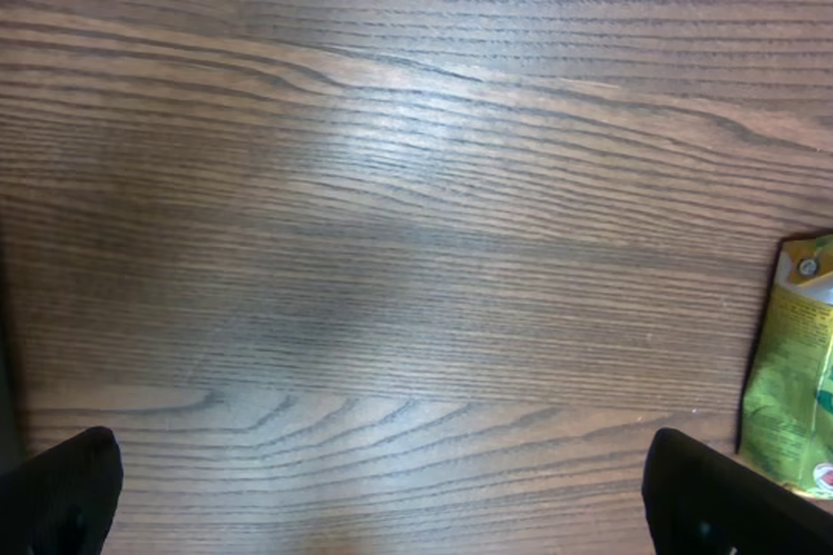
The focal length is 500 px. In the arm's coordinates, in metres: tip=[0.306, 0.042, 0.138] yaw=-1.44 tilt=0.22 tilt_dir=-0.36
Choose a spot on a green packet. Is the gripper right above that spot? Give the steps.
Green packet: pixel (801, 446)
Going straight down, the gripper lands at: (340, 267)
Offset right in the picture ≈ 0.238 m
Offset up in the picture ≈ -0.092 m
Picture right, in the arm's axes = (cos(yaw), sin(yaw)) = (cos(-1.44), sin(-1.44)) = (0.130, -0.991)
Picture up, in the arm's axes = (-sin(yaw), cos(yaw)) = (0.991, 0.130)
Move = offset right · picture right + offset up · picture up = 0.238 · (0.130, -0.991) + (-0.092) · (0.991, 0.130) = (-0.060, -0.248) m
New position = tip + move = (0.306, 0.042) + (-0.060, -0.248) = (0.246, -0.206) m
Distance to move = √((-0.060)² + (-0.248)²) = 0.255 m
Lined up (within 0.02 m)? 0.255 ≥ 0.02, so no
